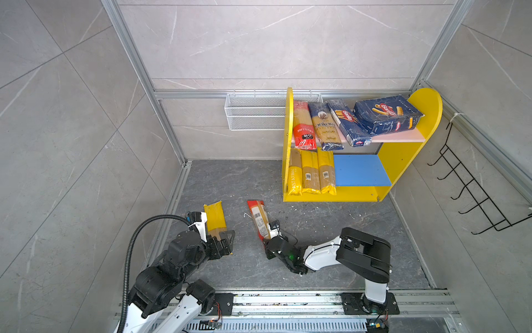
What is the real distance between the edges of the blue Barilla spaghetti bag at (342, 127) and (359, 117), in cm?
9.2
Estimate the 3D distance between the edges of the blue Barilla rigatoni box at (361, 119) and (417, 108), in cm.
22.2
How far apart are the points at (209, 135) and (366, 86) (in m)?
0.83
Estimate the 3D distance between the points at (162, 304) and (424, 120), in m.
0.94
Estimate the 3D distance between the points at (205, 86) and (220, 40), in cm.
20.6
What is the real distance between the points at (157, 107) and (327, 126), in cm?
78.9
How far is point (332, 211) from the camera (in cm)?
101.2
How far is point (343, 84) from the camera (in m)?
0.92
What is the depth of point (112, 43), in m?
0.71
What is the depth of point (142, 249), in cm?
90.0
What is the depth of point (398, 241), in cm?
91.3
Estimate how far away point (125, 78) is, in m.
0.81
